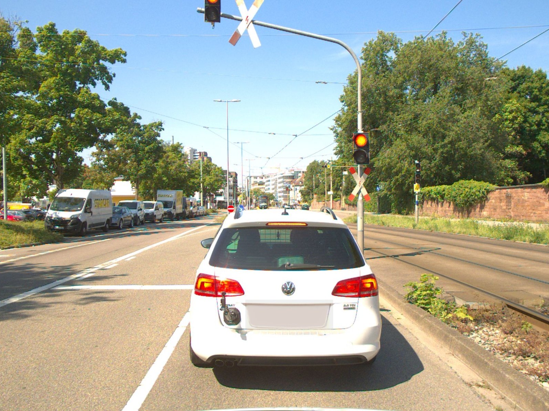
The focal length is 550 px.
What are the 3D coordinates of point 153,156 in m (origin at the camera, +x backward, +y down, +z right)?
(-55.42, -4.70, -12.09)

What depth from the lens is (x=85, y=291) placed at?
9663 millimetres

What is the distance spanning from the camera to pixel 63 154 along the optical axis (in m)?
33.6

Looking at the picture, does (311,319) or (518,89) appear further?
(518,89)

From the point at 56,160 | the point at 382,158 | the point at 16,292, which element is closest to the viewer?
the point at 16,292

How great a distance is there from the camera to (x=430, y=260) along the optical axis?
1322cm

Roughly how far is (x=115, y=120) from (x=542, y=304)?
28.8m

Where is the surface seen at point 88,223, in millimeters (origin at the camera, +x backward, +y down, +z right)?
(-30638, 954, -10312)

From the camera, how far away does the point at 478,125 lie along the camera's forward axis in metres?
57.0

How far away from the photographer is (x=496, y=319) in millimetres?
7347

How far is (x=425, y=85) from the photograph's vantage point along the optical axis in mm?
53385

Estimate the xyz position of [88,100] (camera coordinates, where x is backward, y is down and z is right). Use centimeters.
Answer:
(-3187, -579, -1074)

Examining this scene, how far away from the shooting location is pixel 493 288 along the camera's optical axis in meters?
8.80

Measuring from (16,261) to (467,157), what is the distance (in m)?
43.0

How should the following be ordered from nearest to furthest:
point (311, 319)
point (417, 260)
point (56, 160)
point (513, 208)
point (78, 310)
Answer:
1. point (311, 319)
2. point (78, 310)
3. point (417, 260)
4. point (513, 208)
5. point (56, 160)

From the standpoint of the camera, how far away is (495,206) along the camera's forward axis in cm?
3503

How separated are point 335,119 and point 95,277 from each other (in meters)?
50.2

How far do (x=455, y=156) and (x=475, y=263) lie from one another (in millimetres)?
40616

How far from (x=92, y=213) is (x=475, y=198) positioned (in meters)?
25.1

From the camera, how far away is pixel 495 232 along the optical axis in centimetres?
2045

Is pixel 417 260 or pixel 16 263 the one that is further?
pixel 16 263

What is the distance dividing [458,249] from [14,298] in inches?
472

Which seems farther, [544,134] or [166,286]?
[544,134]
